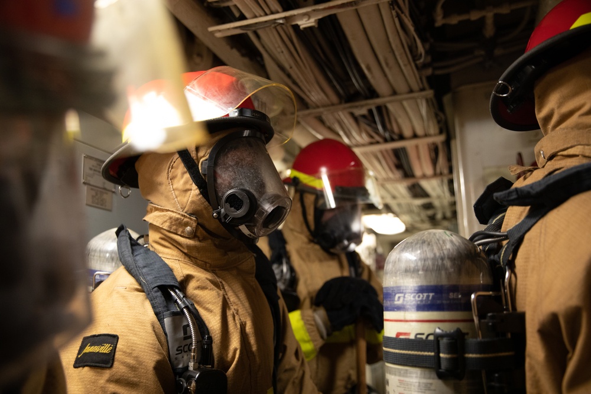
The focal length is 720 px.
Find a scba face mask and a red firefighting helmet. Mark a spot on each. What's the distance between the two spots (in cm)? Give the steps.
Scba face mask: pixel (246, 186), depth ≈ 122.1 cm
Red firefighting helmet: pixel (215, 110), depth ≈ 123.7 cm
Offset across the image ≈ 14.3 cm
Depth offset = 123.7 − 122.1 = 1.6 cm
Straight-line distance = √(offset across the image² + depth offset²) = √(14.3² + 1.6²) = 14.4 cm
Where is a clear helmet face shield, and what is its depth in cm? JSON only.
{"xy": [242, 95], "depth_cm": 127.9}
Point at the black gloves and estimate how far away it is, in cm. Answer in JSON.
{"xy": [350, 302], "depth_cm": 169.8}
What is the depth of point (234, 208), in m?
1.207
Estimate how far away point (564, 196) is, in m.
0.899
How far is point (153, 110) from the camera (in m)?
0.835
